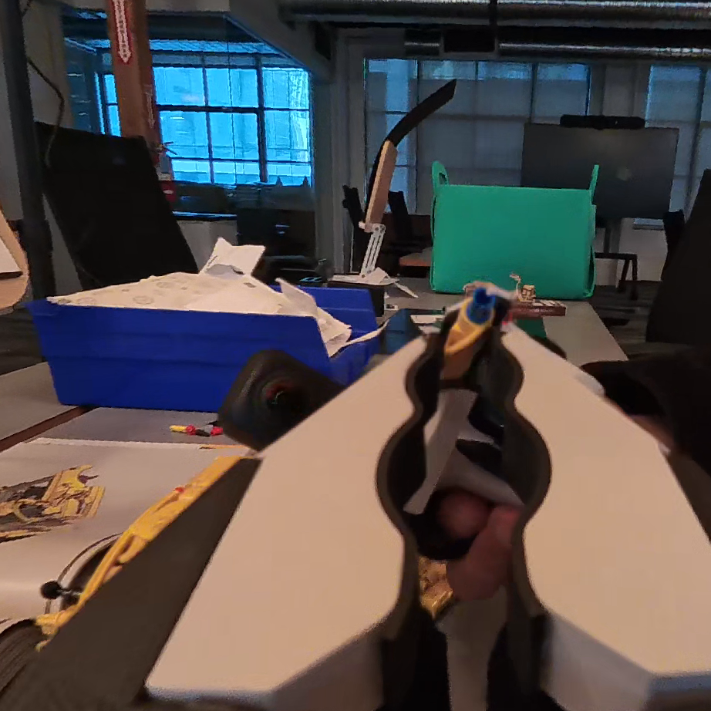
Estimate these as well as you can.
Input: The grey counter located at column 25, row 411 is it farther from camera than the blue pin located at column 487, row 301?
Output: yes
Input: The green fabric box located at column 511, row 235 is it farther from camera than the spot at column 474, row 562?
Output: yes
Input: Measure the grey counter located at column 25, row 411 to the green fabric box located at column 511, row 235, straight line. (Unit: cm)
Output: 111.0 cm
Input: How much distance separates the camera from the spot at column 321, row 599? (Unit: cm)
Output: 7.3 cm
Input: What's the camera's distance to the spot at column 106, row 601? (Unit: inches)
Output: 3.1 in
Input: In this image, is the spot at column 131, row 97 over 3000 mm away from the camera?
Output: yes
